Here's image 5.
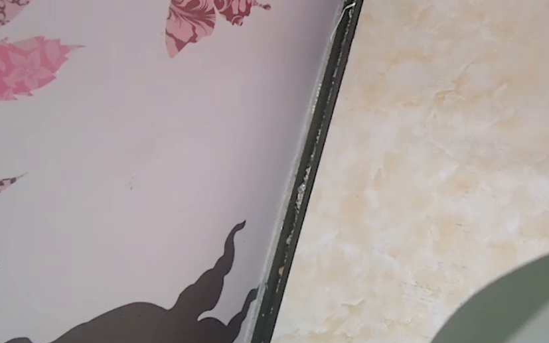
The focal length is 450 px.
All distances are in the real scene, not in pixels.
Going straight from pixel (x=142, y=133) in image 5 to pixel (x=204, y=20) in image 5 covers 120 mm.
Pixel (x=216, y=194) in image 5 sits 515 mm from the camera.
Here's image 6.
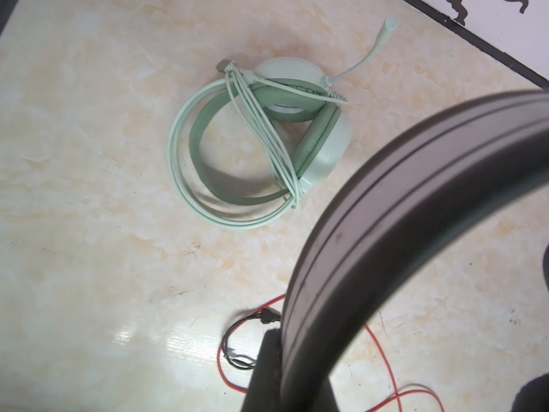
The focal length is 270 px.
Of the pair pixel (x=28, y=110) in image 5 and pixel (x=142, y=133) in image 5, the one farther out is pixel (x=142, y=133) in image 5.
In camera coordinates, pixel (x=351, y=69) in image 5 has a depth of 531 mm.
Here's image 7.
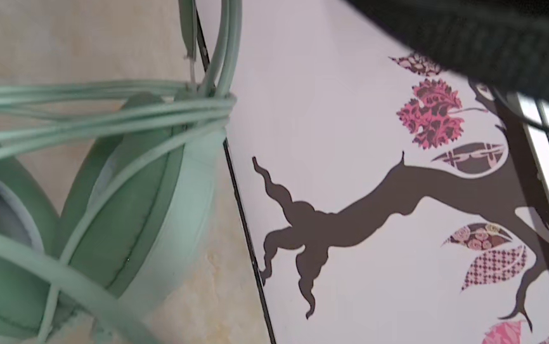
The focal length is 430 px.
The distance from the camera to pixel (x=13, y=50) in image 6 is 318 mm.
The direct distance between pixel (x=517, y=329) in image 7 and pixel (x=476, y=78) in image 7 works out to 604 mm.
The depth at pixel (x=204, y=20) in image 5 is 472 mm.
